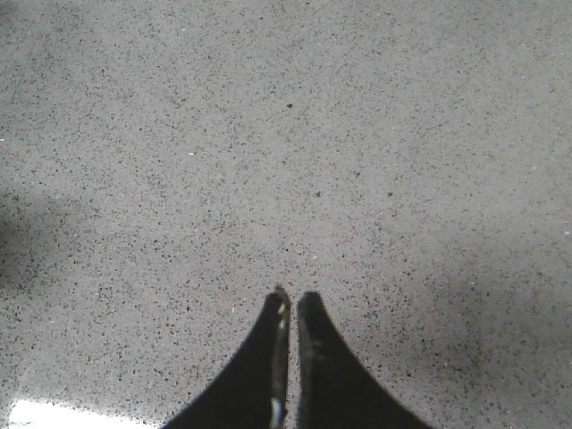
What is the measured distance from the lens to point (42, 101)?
16.70 inches

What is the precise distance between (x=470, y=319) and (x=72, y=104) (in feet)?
1.302

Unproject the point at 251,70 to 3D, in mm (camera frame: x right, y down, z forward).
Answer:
(-36, -129, 421)

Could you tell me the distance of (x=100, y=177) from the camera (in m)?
0.390

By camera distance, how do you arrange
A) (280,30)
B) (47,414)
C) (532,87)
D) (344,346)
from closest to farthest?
(344,346) → (47,414) → (532,87) → (280,30)

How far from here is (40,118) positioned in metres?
0.417

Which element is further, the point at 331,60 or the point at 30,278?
the point at 331,60

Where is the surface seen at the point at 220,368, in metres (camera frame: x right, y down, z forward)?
(-0.051, 0.121, 0.326)

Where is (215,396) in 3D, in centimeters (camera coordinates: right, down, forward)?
(-1.2, 3.0, 7.0)

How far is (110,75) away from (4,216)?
16.2 centimetres

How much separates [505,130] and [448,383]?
215 millimetres

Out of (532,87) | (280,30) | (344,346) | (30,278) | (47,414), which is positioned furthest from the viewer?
(280,30)

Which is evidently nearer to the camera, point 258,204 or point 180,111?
point 258,204

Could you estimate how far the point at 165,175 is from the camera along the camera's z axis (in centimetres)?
38.6

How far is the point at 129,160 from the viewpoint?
39.5 centimetres

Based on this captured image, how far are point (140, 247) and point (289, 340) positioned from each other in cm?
30.3

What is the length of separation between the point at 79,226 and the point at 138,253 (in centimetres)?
6.0

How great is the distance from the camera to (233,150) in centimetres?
39.1

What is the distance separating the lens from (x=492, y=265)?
0.339 metres

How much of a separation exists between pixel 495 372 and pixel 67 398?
31.1 cm

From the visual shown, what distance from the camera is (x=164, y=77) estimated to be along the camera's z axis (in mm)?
425

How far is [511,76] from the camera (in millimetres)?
398
